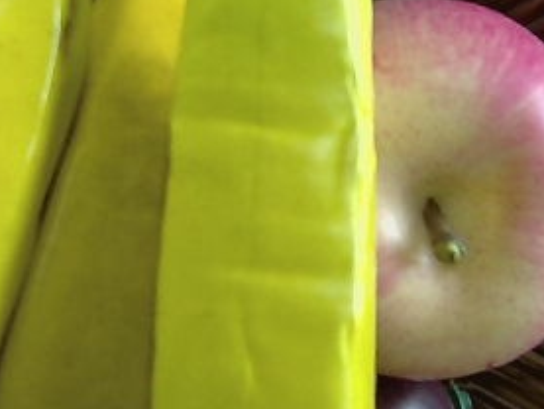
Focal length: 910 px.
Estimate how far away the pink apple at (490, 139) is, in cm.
18.4
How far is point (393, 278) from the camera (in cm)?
17.7
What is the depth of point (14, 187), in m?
0.148
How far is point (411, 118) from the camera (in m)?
0.172
